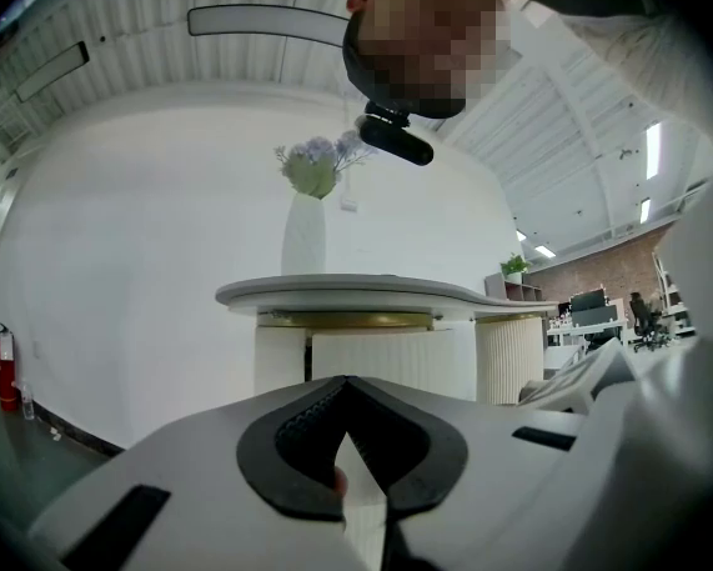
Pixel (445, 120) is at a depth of 144 centimetres.
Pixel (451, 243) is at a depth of 118 centimetres.
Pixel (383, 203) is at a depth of 103 centimetres.
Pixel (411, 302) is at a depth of 21 centimetres.
